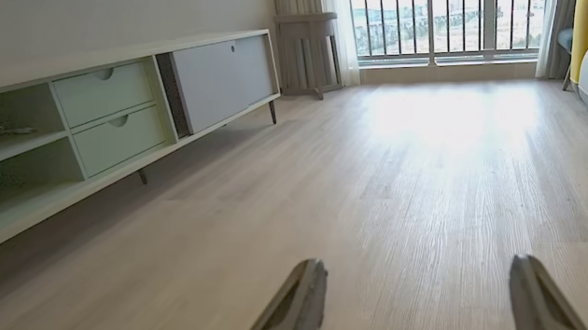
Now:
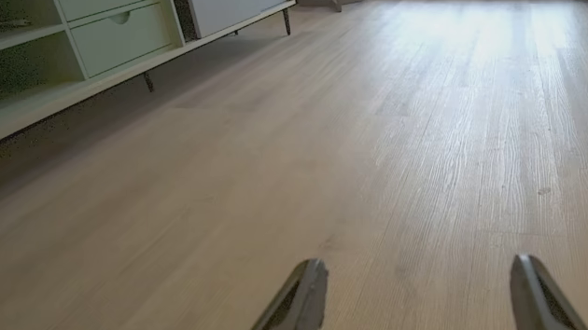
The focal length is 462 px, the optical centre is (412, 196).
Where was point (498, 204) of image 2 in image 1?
[480, 281]
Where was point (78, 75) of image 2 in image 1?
[78, 176]
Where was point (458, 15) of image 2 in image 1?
[433, 98]
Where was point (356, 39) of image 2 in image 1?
[338, 126]
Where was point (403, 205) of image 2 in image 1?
[391, 286]
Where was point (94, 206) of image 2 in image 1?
[92, 303]
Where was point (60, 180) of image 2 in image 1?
[57, 278]
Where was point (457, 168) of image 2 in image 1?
[440, 247]
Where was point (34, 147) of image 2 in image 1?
[29, 245]
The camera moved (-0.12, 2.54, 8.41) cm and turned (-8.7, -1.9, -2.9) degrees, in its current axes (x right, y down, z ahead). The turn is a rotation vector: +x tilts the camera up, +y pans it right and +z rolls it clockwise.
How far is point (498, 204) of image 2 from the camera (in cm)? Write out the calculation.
Same point in image 1: (480, 281)
Lens distortion: small
Without the rotation = (480, 281) rotated by (8.7, 1.9, 2.9) degrees = (492, 214)
Disparity in y = 214 − 204 = 10 px
Pixels from centre = 214 − 196 = 18 px
Depth = (focal length × move down − pixels from centre × move ahead) ÷ disparity = (462 × 2.54 − 18 × 8.41) ÷ 10 = (1173.48 − 151.38) ÷ 10 = 1022.1 ÷ 10 = 102.2 cm
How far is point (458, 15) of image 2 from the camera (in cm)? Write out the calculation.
Same point in image 1: (433, 98)
Lens distortion: small
Without the rotation = (433, 98) rotated by (8.7, 1.9, 2.9) degrees = (457, 23)
Disparity in y = 23 − 15 = 8 px, too small to triangulate
Estimated depth ≈ 283.6 cm
